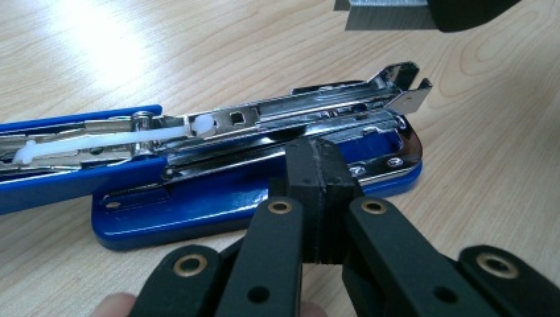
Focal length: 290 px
(1) Can you tell how far the surface at (270,95) is from the camera? Tell me briefly.
Solution: I'd say 15.3 centimetres.
(2) Can you tell how far the surface at (440,267) is from the camera? Tell me briefly.
Solution: I'd say 5.0 centimetres.
(3) Can you tell how far the surface at (41,36) is from the camera? Tell me briefly.
Solution: I'd say 16.5 centimetres.
(4) Can you tell how far the surface at (543,95) is from the camera? Tell me briefly.
Solution: I'd say 17.2 centimetres.
